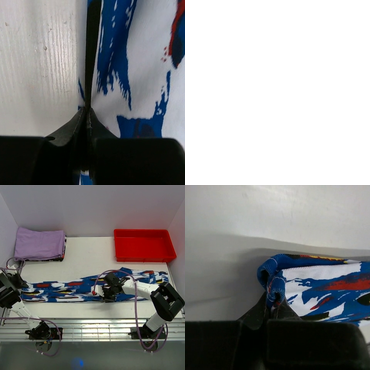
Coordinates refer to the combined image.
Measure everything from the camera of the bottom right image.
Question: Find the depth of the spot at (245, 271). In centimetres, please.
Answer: 14.5

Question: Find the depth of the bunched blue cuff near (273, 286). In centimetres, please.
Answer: 11.5

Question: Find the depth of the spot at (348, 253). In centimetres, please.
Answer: 19.8

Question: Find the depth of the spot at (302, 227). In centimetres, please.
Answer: 15.0

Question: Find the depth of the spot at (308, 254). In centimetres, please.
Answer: 16.9

